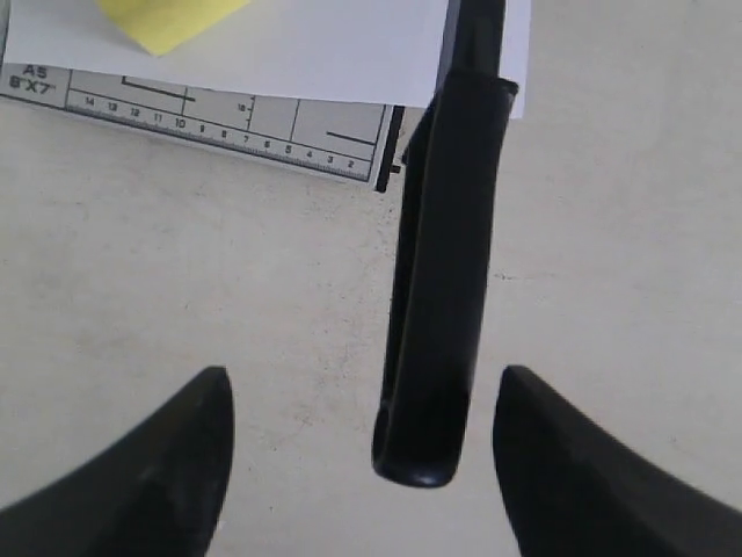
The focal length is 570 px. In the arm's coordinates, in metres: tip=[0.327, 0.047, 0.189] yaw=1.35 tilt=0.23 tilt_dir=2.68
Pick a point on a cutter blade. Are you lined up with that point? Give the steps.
Cutter blade: at (446, 268)
Where the gripper would land: (342, 266)
Gap right in the image ≈ 0.020 m
Gap up in the image ≈ 0.027 m
Image right, in the arm's axes = (cos(yaw), sin(yaw)) = (cos(1.35), sin(1.35)) = (0.219, 0.976)
Image up, in the arm's axes = (-sin(yaw), cos(yaw)) = (-0.976, 0.219)
Move = gap right * image right + gap up * image up = 0.020 * (0.219, 0.976) + 0.027 * (-0.976, 0.219) = (-0.022, 0.025) m
Goal = tip + move = (0.327, 0.047) + (-0.022, 0.025) = (0.305, 0.072) m
Length of the move = sqrt((-0.022)^2 + 0.025^2) = 0.033 m
Lined up (within 0.02 m)? 0.033 >= 0.02, so no
